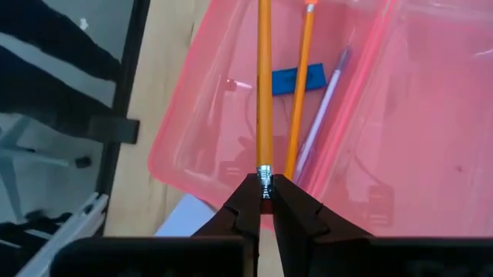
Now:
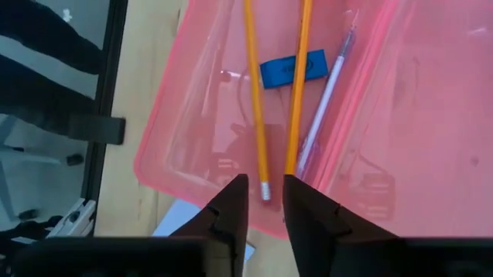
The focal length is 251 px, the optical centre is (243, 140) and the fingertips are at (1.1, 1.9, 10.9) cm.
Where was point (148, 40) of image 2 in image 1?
[163, 51]
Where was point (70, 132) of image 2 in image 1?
[88, 131]
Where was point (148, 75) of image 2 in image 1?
[162, 83]
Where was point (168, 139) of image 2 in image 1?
[178, 140]
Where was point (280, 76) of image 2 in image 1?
[282, 86]
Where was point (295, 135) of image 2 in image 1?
[294, 140]
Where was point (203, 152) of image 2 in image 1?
[209, 153]
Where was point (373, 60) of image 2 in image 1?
[367, 74]
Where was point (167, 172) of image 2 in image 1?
[177, 170]
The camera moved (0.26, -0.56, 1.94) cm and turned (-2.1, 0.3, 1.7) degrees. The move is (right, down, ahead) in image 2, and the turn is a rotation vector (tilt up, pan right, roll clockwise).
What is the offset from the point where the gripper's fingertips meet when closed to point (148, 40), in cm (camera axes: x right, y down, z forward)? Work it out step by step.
Match in image 1: (163, 51)
Lens distortion: small
With the camera's turn undone = (163, 51) rotated by (2.1, -0.3, -1.7) degrees = (158, 43)
Shift in x = 158 - 148 = 10 px
Pixels from centre = 158 - 243 = -85 px
Depth = (focal length · move right - pixels from centre · move ahead) / shift = (251 · 0.26 - (-85) · 1.94) / 10 = (65.26 - (-164.9)) / 10 = 230.16 / 10 = 23.0 cm
Right of the camera ≈ -8.8 cm
Down from the camera ≈ -9.3 cm
Offset = (right, down, depth) - fingertips = (-8.8, -9.3, 23.0) - (1.1, 1.9, 10.9) = (-9.9, -11.2, 12.1) cm
Between the fingers? no
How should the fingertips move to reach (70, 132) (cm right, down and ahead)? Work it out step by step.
Match in image 1: (88, 131)
Lens distortion: small
With the camera's turn undone = (88, 131) rotated by (2.1, -0.3, -1.7) degrees = (86, 126)
Shift in x = 86 - 70 = 16 px
Pixels from centre = 86 - 243 = -157 px
Depth = (focal length · move right - pixels from centre · move ahead) / shift = (251 · 0.26 - (-157) · 1.94) / 16 = (65.26 - (-304.58)) / 16 = 369.84 / 16 = 23.1 cm
Right of the camera ≈ -16.2 cm
Down from the camera ≈ -0.8 cm
Offset = (right, down, depth) - fingertips = (-16.2, -0.8, 23.1) - (1.1, 1.9, 10.9) = (-17.3, -2.7, 12.2) cm
Between the fingers? no
